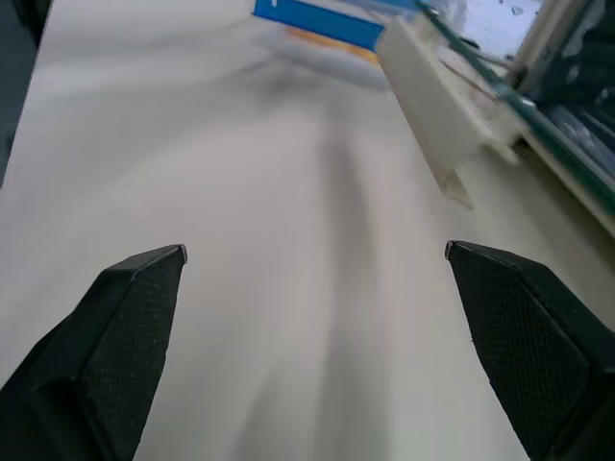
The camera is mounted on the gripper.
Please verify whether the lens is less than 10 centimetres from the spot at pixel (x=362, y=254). no
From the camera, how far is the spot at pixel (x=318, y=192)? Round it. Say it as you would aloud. twenty-three centimetres
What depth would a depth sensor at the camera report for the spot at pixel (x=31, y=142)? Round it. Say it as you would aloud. twenty-two centimetres
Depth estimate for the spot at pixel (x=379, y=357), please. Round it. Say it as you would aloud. fifteen centimetres
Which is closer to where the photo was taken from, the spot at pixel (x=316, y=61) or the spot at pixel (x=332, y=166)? the spot at pixel (x=332, y=166)
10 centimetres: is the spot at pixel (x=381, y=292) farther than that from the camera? yes
